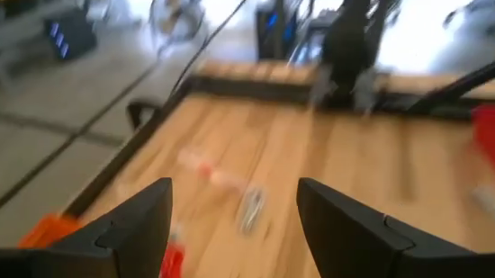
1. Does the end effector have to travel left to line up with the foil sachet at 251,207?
nope
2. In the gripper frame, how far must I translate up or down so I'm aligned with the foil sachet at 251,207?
down by 19.7cm
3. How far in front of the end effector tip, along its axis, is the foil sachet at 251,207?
29.4cm
